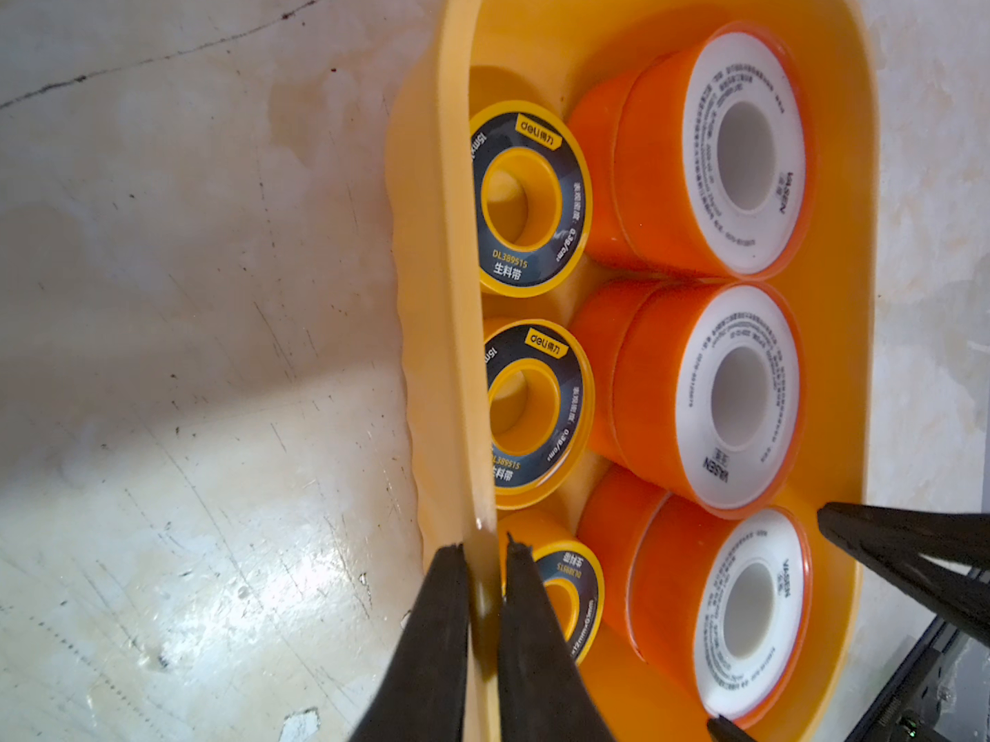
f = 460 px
Scanning the picture left to right like English text, which would you reach first, the yellow tape spool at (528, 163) or the orange-rimmed sealing tape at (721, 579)? -> The yellow tape spool
The gripper is over the orange-rimmed sealing tape and must go to the yellow tape spool. Which way across the image should it move, left or right? -> Left
Pushing a blind up over this picture from the bottom, which disappears first: the orange-rimmed sealing tape or the yellow tape spool? -> The orange-rimmed sealing tape
